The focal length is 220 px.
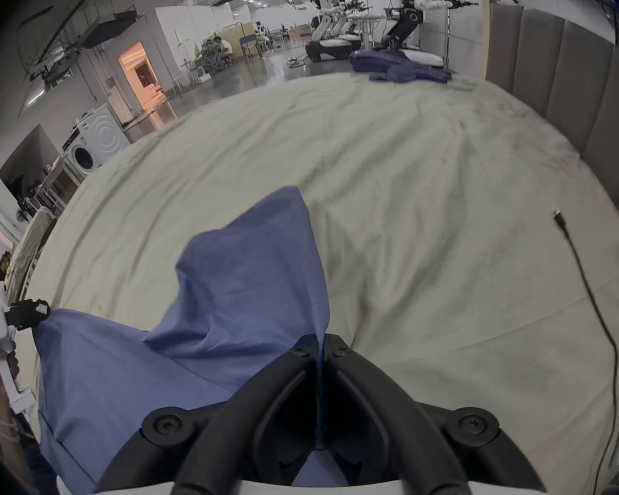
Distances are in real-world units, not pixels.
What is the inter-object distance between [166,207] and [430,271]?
0.355 m

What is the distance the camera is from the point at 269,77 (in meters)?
2.671

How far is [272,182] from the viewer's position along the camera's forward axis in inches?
10.22

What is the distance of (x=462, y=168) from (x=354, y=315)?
0.746 feet

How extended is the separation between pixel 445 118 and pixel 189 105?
4419 millimetres

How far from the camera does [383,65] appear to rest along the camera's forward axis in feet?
1.548

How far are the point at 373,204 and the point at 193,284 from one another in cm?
19.5

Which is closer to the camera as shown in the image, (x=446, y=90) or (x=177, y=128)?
(x=446, y=90)

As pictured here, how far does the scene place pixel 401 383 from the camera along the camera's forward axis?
122mm

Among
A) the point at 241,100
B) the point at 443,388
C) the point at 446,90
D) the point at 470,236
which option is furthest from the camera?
the point at 241,100

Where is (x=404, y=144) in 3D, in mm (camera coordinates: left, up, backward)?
(-130, 142, -258)

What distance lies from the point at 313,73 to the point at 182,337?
10.468 feet

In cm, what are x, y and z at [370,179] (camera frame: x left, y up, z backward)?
(-6.8, 7.6, -23.0)

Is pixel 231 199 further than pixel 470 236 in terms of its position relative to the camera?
Yes

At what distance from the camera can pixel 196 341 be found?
163mm

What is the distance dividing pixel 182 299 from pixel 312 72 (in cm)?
325.9

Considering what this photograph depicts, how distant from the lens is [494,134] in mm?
250

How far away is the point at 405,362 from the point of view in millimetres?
129

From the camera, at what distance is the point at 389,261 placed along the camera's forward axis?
0.173m

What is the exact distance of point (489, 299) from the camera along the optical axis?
136mm

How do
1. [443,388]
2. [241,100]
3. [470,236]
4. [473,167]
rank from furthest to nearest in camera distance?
[241,100] > [473,167] > [470,236] > [443,388]

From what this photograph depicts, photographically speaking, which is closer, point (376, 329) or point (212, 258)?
point (376, 329)

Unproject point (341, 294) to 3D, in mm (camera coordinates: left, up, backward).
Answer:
(-25, -38, -167)
